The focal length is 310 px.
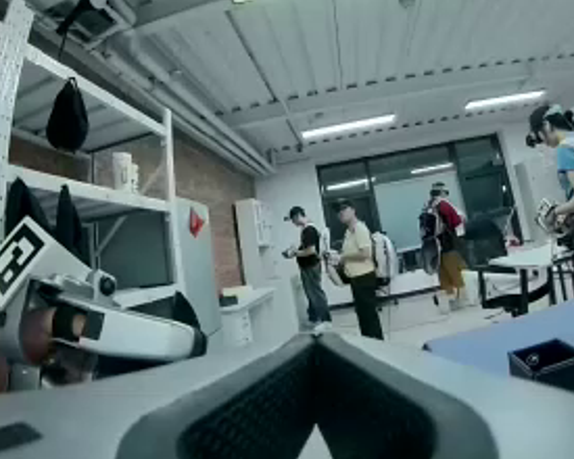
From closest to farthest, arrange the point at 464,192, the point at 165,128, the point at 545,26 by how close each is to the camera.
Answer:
the point at 165,128
the point at 545,26
the point at 464,192

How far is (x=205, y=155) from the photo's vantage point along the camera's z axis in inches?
137.99

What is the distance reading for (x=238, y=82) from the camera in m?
2.914

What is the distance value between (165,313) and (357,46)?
2.635 m

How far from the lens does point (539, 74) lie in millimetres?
2924

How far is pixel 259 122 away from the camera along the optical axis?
3428 millimetres

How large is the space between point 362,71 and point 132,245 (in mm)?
2710

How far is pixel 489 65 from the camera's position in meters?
2.972

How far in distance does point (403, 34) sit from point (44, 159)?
291.9 centimetres

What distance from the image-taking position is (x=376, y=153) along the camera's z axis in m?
4.306

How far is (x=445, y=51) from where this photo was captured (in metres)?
2.664

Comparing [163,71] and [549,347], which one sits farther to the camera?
[163,71]

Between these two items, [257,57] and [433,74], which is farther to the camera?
[433,74]

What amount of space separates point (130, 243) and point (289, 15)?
6.359 ft

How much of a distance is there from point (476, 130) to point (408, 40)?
2323 mm

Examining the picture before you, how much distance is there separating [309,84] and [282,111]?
450mm

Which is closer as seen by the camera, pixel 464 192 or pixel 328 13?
pixel 328 13

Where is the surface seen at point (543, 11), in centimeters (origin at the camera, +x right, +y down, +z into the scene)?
(245.8, -201.2, 196.3)

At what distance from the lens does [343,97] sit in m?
3.252

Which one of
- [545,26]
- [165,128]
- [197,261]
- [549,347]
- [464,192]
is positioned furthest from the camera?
[464,192]

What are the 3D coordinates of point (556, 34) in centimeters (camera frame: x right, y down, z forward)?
(298.7, -206.5, 231.1)

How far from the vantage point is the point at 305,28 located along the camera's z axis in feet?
7.280

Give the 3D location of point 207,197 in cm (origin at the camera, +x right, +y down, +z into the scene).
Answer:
(-87.5, -34.1, 344.1)
